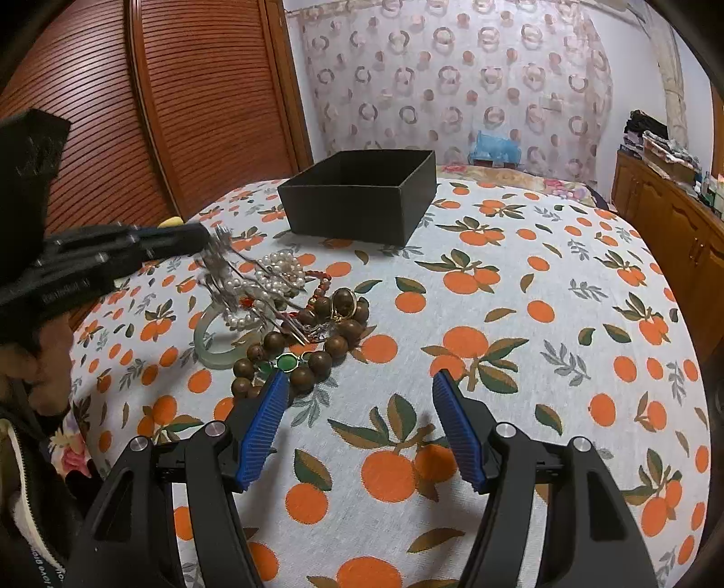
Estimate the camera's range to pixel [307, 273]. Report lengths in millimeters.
Looks like 230 mm.

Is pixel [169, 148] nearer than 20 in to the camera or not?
No.

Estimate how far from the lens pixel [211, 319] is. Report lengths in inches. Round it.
It's roughly 8 in from the lens.

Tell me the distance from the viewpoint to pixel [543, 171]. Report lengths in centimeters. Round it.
151 cm or so.

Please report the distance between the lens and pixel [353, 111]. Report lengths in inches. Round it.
I'd estimate 72 in.

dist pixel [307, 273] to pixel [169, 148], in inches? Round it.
roughly 36 in

